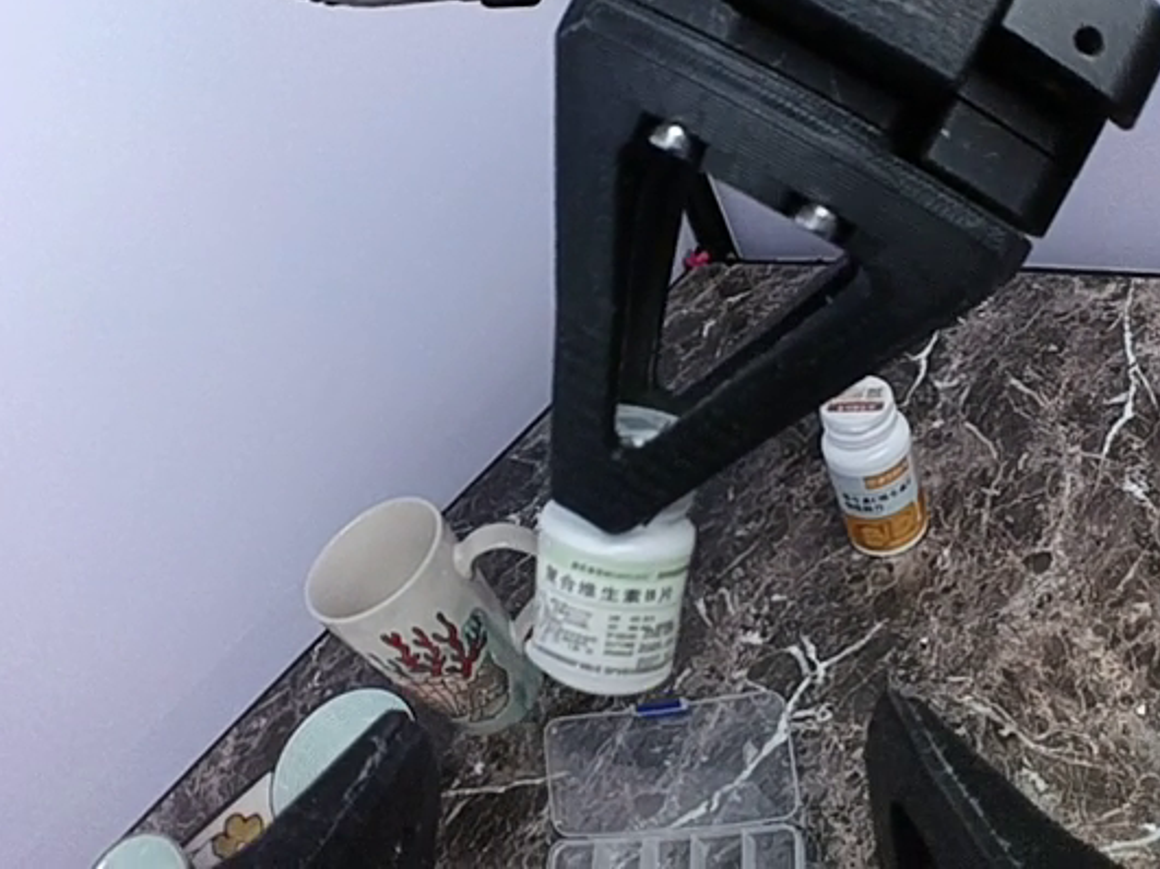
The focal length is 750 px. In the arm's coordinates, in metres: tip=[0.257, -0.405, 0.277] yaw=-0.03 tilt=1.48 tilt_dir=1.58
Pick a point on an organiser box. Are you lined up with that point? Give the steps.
Organiser box: at (667, 760)
Where the gripper would land if lowered straight down: below the picture
Offset right in the picture ≈ -0.094 m
Offset up in the picture ≈ 0.151 m
Picture right, in the arm's axes = (cos(yaw), sin(yaw)) = (cos(-0.03), sin(-0.03)) = (1.000, -0.030)
Picture up, in the arm's axes = (-sin(yaw), cos(yaw)) = (0.030, 1.000)
Move = offset right × picture right + offset up × picture up = -0.094 × (1.000, -0.030) + 0.151 × (0.030, 1.000) = (-0.089, 0.154) m
Goal = tip + move = (0.257, -0.405) + (-0.089, 0.154) = (0.168, -0.251) m
Distance to move = √((-0.089)² + 0.154²) = 0.178 m
Lined up (within 0.02 m)? 0.178 ≥ 0.02, so no
